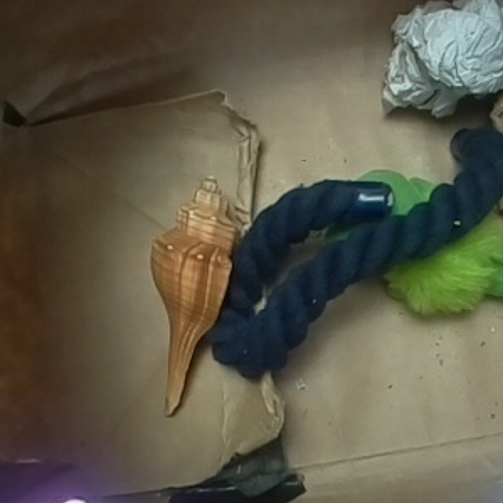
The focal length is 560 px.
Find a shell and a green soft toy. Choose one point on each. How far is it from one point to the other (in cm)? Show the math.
Shell: at (192, 253), depth ≈ 20.0 cm
Green soft toy: at (480, 268), depth ≈ 19.9 cm
Gap across the image ≈ 10.4 cm
Depth gap = 20.0 − 19.9 = 0.1 cm
Distance = √(gap across the image² + depth gap²) = √(10.4² + 0.1²) = 10.4 cm
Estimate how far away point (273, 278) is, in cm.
21.2
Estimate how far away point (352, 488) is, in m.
0.216
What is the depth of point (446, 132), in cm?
23.4
